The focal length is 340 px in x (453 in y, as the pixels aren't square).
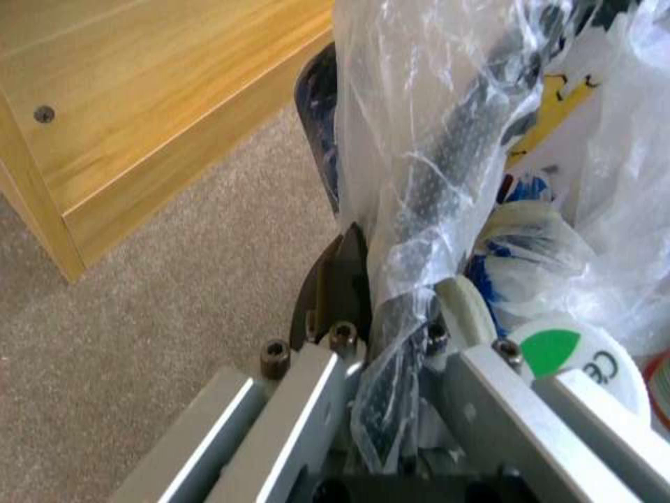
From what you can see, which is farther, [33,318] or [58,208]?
[33,318]

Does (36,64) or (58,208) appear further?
(36,64)

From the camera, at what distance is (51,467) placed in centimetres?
29.4

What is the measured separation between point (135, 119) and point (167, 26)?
0.107m

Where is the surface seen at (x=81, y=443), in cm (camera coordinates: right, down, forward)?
(-23.0, 12.9, 30.6)

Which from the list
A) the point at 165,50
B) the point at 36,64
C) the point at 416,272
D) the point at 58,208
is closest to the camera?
the point at 416,272

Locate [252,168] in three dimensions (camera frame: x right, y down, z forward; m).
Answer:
(-0.110, -0.087, 0.463)

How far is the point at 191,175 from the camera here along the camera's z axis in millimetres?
410

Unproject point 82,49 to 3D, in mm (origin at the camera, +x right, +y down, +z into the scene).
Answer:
(-247, -151, 331)

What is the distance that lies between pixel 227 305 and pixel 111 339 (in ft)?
0.381

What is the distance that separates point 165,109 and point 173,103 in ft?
0.033

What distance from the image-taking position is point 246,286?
40.9 cm

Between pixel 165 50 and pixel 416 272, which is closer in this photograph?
pixel 416 272

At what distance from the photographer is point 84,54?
0.330m

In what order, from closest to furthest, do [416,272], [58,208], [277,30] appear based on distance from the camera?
[416,272] < [58,208] < [277,30]

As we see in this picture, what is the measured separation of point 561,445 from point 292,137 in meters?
0.478

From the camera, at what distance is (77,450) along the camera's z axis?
0.996 feet

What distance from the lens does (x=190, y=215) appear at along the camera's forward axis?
411 mm

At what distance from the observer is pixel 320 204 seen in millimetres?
487

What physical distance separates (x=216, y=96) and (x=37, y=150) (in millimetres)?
161

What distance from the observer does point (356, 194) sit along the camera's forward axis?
131mm

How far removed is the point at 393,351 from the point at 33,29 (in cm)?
40.8

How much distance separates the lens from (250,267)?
41.9cm
